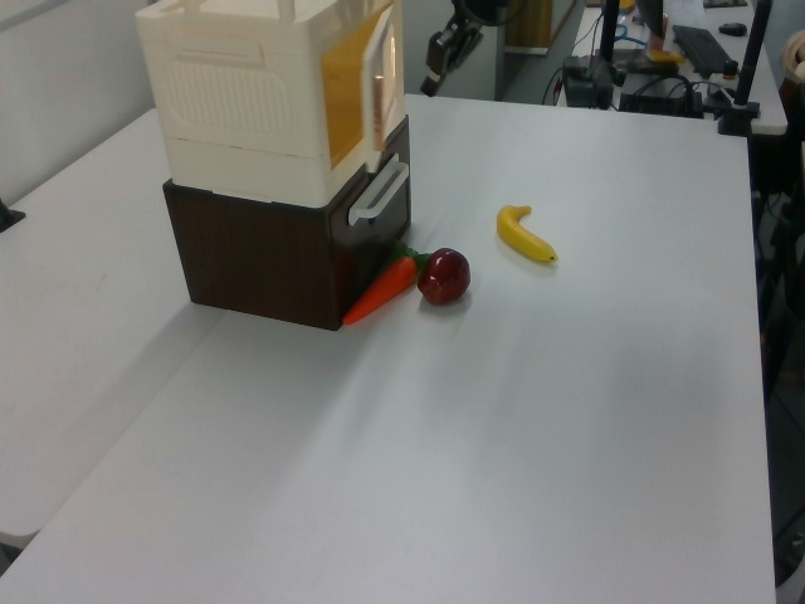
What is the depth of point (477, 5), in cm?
97.0
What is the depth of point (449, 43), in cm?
101.4
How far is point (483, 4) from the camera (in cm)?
96.8
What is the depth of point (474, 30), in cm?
103.2
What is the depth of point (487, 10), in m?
0.97
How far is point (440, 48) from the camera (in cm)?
98.9
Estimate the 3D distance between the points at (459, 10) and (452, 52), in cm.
6.1
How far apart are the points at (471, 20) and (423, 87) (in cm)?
12.5
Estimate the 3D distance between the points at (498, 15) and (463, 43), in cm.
5.8
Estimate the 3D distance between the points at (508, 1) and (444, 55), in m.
0.10
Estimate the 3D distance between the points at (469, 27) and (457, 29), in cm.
2.8
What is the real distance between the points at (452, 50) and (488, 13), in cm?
7.2
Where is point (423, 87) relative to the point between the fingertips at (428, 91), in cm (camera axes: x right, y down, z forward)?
-0.7, -0.2, -1.3
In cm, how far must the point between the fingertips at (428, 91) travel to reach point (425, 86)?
1.8
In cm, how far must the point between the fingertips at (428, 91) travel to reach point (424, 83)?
2.0
